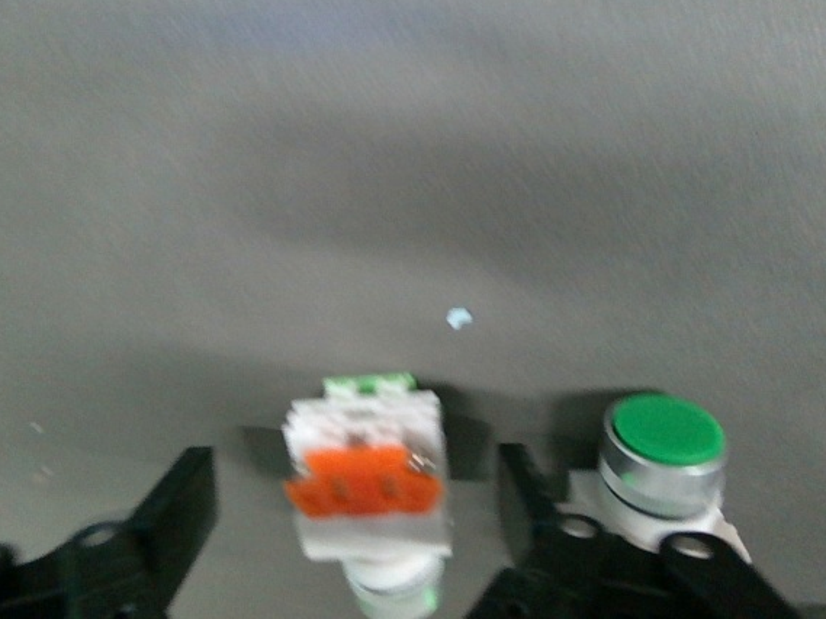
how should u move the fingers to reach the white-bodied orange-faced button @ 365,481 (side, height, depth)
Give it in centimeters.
0.4 to the right, 1.8 up, 3.3 back
